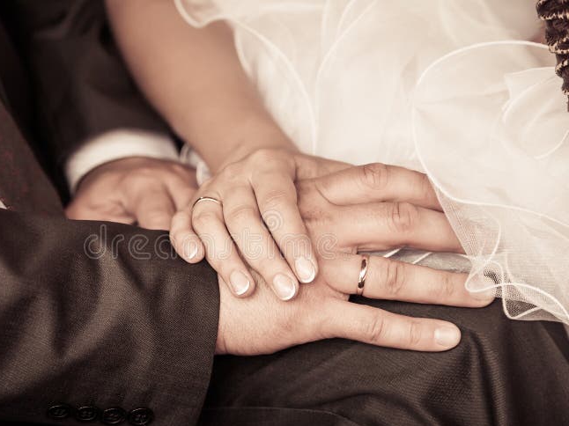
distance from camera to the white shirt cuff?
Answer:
The image puts the white shirt cuff at a depth of 47.3 cm.
